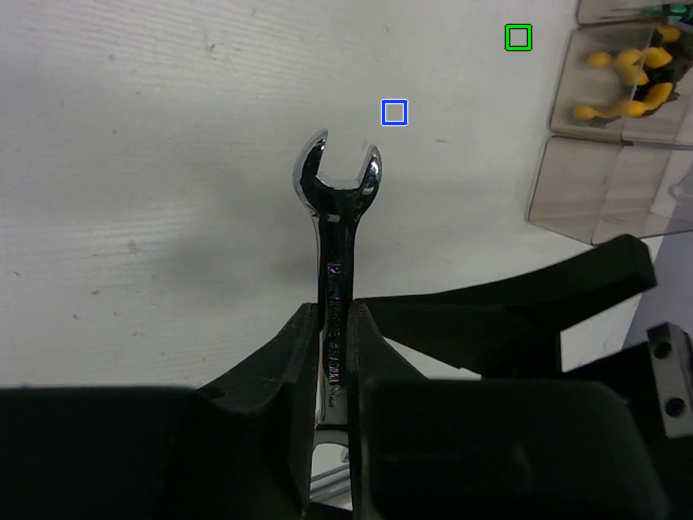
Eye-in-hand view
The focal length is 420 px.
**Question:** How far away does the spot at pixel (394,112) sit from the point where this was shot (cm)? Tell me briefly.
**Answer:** I'd say 26.0 centimetres.

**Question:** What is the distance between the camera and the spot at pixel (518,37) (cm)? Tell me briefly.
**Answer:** Estimated at 29.1 centimetres.

